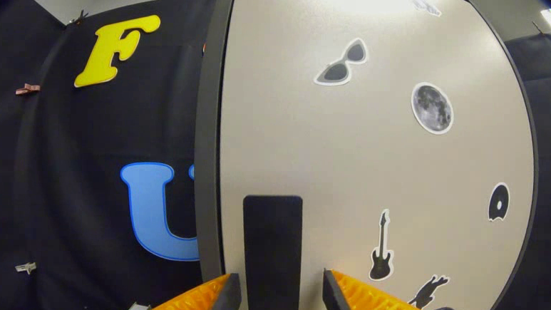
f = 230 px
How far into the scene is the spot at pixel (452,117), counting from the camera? 15.6 centimetres
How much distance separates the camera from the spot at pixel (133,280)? 51.5 centimetres
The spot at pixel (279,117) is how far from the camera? 14.5 centimetres
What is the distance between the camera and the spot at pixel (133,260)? 53.2 centimetres
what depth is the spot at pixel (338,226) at 13.9 centimetres
